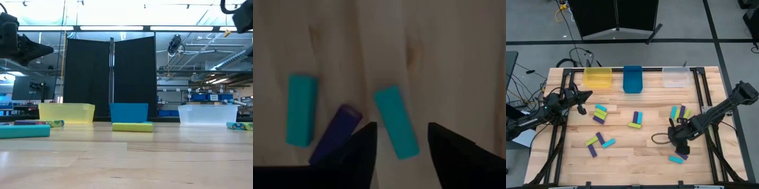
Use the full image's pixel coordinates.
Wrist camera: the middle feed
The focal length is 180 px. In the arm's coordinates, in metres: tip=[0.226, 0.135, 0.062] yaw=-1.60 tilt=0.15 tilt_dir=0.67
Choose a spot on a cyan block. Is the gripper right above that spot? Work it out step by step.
Cyan block: pixel (396, 121)
Going straight down, the gripper lands at: (404, 101)
Error right in the picture ≈ -0.007 m
Error up in the picture ≈ -0.019 m
Picture right, in the arm's axes = (cos(yaw), sin(yaw)) = (cos(-1.60), sin(-1.60)) = (-0.029, -1.000)
Picture up, in the arm's axes = (-sin(yaw), cos(yaw)) = (1.000, -0.029)
Move = error right × picture right + error up × picture up = -0.007 × (-0.029, -1.000) + (-0.019) × (1.000, -0.029) = (-0.019, 0.008) m
Goal = tip + move = (0.226, 0.135) + (-0.019, 0.008) = (0.207, 0.143) m
Distance to move = √((-0.019)² + 0.008²) = 0.021 m
Lined up (within 0.02 m)? 0.021 ≥ 0.02, so no
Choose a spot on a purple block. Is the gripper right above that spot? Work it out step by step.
Purple block: pixel (336, 132)
Going straight down, the gripper lands at: (404, 101)
Error right in the picture ≈ -0.068 m
Error up in the picture ≈ -0.034 m
Picture right, in the arm's axes = (cos(yaw), sin(yaw)) = (cos(-1.60), sin(-1.60)) = (-0.029, -1.000)
Picture up, in the arm's axes = (-sin(yaw), cos(yaw)) = (1.000, -0.029)
Move = error right × picture right + error up × picture up = -0.068 × (-0.029, -1.000) + (-0.034) × (1.000, -0.029) = (-0.032, 0.069) m
Goal = tip + move = (0.226, 0.135) + (-0.032, 0.069) = (0.194, 0.204) m
Distance to move = √((-0.032)² + 0.069²) = 0.076 m
Lined up (within 0.02 m)? 0.076 ≥ 0.02, so no
